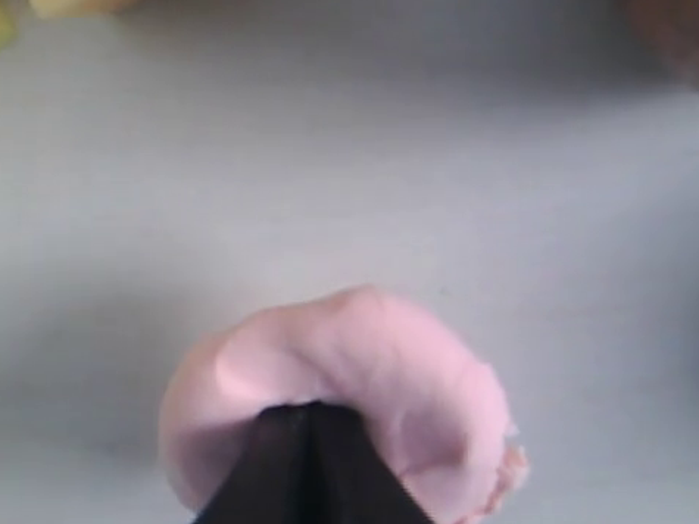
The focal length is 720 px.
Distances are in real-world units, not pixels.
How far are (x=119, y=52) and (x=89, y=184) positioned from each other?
0.025 metres

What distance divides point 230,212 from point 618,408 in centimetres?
8.4

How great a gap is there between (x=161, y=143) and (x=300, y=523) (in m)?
0.073

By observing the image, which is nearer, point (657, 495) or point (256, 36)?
point (256, 36)

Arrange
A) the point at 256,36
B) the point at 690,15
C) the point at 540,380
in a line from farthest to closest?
1. the point at 540,380
2. the point at 256,36
3. the point at 690,15

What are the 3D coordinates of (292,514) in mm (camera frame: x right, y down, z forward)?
(-7, 29, 83)

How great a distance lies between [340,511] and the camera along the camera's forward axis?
0.271 feet

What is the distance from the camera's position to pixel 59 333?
14.1cm

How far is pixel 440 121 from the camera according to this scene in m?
0.129

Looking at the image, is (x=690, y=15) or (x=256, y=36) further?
(x=256, y=36)

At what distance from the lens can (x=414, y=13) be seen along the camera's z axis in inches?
4.85

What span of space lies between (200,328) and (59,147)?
4.3 cm

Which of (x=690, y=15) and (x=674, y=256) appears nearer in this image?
(x=690, y=15)

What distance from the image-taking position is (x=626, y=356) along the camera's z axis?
0.470 ft

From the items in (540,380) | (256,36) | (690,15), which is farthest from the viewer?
(540,380)

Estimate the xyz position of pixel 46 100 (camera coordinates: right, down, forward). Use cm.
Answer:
(-5.4, -2.9, 12.7)

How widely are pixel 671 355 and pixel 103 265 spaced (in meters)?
0.109

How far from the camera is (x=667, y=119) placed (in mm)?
129

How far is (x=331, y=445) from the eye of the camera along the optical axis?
9.9 centimetres

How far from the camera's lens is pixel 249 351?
0.105 metres

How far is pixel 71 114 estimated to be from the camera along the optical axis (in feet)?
0.419

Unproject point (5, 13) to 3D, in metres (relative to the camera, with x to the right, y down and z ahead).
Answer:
(-0.058, -0.042, 0.120)
